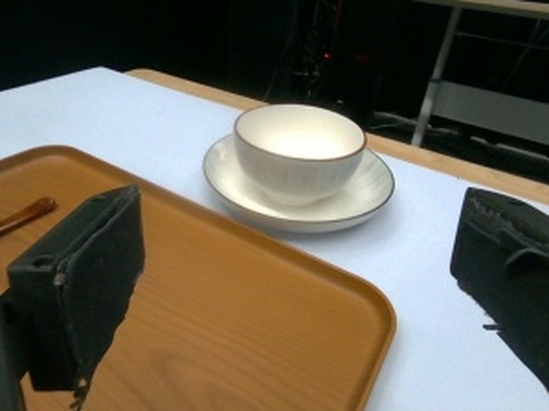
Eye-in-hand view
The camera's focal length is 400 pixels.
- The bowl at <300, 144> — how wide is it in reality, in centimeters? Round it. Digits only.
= 10
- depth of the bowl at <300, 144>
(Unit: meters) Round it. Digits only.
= 0.39
